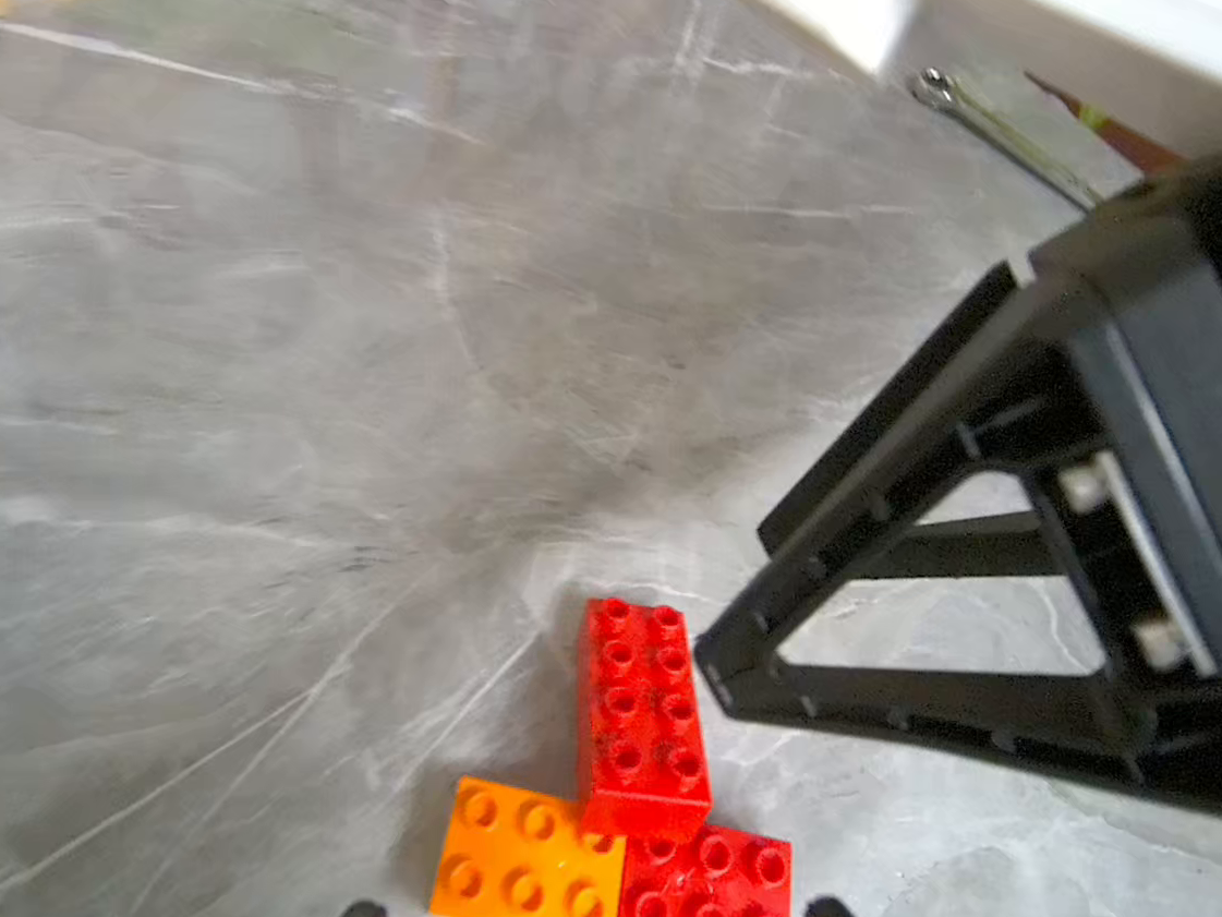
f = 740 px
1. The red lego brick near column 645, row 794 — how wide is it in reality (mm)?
32 mm
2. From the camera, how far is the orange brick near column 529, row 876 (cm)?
18.9 cm
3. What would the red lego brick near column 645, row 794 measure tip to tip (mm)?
63 mm
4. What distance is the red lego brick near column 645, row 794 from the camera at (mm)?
187 mm
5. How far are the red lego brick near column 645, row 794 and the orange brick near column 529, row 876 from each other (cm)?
3.6 cm
